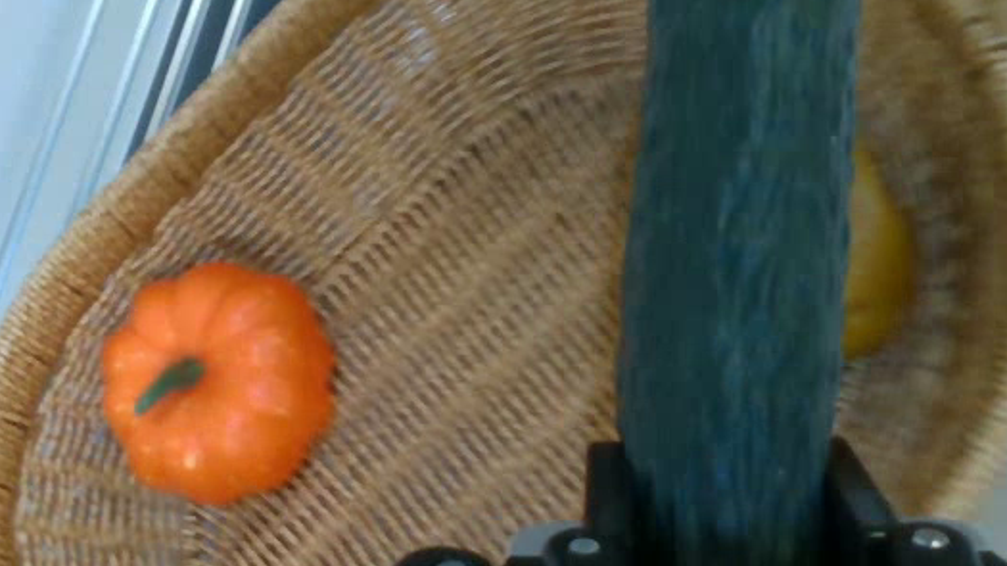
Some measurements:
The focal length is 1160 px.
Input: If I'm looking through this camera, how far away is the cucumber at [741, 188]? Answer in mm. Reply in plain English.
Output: From the lens, the cucumber at [741, 188] is about 159 mm away.
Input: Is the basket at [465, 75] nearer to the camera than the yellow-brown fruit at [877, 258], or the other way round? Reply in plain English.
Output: In the comparison between the yellow-brown fruit at [877, 258] and the basket at [465, 75], the closer to the camera is the yellow-brown fruit.
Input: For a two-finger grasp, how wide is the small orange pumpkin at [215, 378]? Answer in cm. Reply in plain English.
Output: The small orange pumpkin at [215, 378] has a width of 7.5 cm.
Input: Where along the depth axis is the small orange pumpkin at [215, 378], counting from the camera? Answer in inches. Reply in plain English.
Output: The distance from the camera to the small orange pumpkin at [215, 378] is 15.0 in.
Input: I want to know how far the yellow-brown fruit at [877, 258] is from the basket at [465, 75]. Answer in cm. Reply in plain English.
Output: The yellow-brown fruit at [877, 258] and the basket at [465, 75] sit about 16.8 cm from each other.
